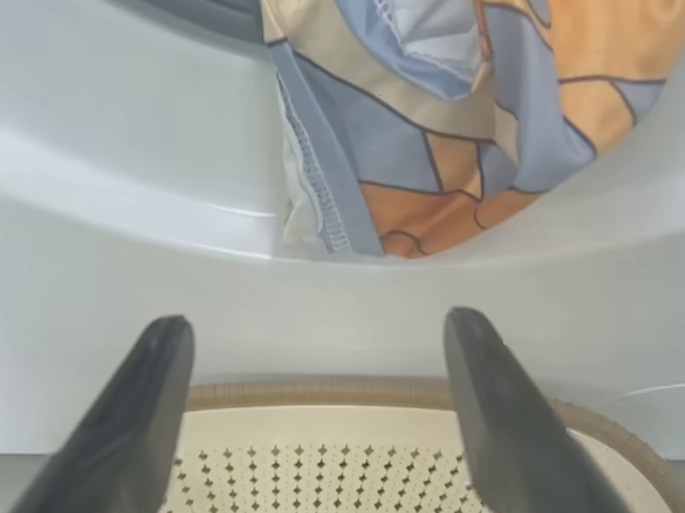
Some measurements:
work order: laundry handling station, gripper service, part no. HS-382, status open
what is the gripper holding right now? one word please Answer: nothing
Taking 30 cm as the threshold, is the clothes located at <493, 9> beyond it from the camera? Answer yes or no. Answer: No
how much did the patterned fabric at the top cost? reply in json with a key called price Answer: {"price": "can't tell from the photo"}
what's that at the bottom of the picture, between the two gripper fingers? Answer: it's a cream-colored basket with rows of small holes and a tan rim.
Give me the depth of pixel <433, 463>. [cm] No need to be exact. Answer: 34
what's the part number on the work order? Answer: the part number is HS-382.
